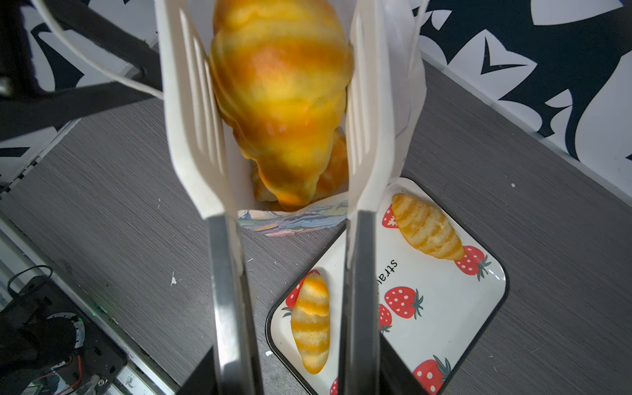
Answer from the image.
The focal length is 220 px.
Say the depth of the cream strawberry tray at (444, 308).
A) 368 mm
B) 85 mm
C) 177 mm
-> A
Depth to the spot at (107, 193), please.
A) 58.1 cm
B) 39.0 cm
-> B
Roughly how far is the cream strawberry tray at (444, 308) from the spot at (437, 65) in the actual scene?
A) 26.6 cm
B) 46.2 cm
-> B
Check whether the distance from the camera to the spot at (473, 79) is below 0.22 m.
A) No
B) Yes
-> A
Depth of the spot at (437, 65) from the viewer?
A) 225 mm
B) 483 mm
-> B
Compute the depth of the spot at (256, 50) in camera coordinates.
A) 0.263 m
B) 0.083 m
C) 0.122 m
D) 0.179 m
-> B
